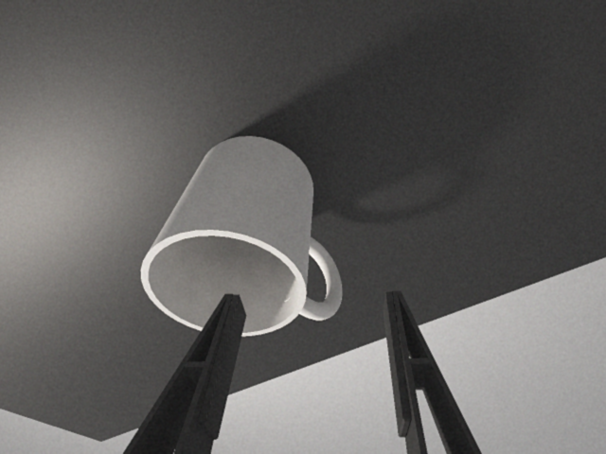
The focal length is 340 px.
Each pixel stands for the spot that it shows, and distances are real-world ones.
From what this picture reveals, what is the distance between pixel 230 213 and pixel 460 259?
193 millimetres

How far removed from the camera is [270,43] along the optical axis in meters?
0.175

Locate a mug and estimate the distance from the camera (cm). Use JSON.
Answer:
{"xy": [252, 210], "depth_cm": 15.5}

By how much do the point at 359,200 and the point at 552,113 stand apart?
0.124m

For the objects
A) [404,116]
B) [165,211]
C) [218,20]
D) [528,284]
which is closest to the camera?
[218,20]

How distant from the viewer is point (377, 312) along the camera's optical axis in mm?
309

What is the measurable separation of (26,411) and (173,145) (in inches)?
18.41

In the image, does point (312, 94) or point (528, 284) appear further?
point (528, 284)

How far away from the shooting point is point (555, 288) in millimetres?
1263

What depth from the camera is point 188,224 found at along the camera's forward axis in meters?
0.147

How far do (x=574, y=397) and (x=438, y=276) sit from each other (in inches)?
91.82

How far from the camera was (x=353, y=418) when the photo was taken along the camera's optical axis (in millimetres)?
2104

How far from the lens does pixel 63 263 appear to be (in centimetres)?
28.9

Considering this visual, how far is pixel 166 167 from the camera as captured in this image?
22.6 cm

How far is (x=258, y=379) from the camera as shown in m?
0.398

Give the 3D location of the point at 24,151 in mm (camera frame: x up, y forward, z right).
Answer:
(46, 227, -167)

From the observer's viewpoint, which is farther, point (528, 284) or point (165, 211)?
point (528, 284)

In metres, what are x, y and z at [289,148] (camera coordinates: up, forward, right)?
(0.048, 0.211, -0.007)
